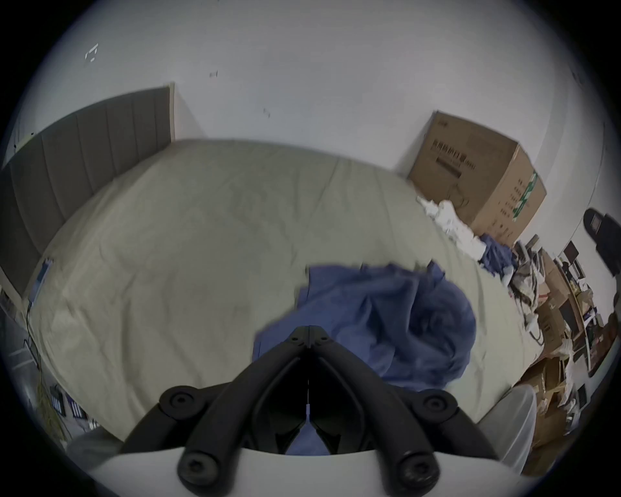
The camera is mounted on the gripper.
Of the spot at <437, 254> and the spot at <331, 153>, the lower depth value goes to the spot at <437, 254>.
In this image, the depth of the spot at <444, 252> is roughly 47.3 centimetres.
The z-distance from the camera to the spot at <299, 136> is 89.0 centimetres.
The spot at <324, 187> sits 56.6 centimetres from the camera.
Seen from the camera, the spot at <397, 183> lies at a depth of 83.0 centimetres.
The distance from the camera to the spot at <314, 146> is 93.5 centimetres.
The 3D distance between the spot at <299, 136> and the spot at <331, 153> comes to 19.9 centimetres.
